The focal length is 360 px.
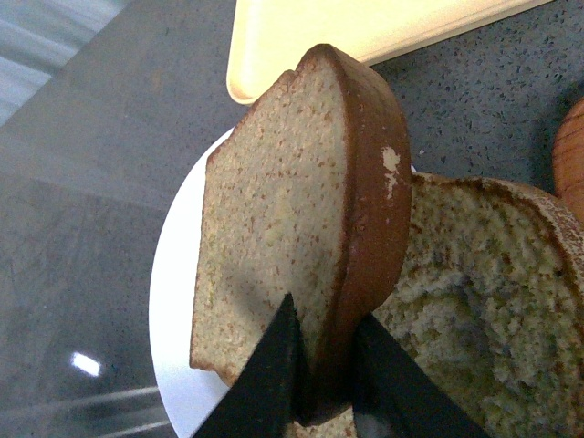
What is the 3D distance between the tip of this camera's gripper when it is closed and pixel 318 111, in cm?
5.3

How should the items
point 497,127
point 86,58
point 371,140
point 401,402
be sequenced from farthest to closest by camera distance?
point 86,58 → point 497,127 → point 371,140 → point 401,402

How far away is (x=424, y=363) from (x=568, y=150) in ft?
0.328

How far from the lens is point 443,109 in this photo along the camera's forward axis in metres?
0.181

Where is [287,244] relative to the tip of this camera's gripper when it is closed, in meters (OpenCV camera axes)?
(-0.009, -0.016, 0.006)

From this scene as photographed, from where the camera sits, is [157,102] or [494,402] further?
[157,102]

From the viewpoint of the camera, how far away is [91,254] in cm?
42.9

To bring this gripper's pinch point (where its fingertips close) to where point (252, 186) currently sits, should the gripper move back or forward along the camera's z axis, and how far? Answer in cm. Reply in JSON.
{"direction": "forward", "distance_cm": 3.9}

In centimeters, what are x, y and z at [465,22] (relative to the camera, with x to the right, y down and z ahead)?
(8.7, -10.1, 18.1)

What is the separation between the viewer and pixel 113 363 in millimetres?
350

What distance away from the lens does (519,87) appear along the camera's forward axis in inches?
6.28

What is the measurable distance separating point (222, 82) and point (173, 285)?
0.623 feet

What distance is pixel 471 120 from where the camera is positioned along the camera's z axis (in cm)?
17.1

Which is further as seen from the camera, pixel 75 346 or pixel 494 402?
pixel 75 346

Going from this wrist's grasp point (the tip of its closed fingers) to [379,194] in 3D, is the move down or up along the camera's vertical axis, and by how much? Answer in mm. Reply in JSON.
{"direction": "up", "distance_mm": 29}

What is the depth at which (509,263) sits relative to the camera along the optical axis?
0.099 meters

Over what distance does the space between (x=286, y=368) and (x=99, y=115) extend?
1.787ft

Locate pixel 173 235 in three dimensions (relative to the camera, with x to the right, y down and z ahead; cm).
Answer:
(-8.3, 0.9, 25.5)

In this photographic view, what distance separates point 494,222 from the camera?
10.4cm

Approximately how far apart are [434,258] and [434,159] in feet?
0.259

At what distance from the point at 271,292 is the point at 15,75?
84.1 centimetres

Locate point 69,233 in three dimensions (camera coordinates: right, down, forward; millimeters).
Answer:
(-297, 13, 481)

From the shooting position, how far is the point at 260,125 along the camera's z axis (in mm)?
140

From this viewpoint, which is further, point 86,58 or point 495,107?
point 86,58

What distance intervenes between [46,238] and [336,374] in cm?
57.9

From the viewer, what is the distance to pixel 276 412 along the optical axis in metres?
0.062

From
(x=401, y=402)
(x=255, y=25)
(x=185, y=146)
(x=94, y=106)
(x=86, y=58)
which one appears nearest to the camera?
(x=401, y=402)
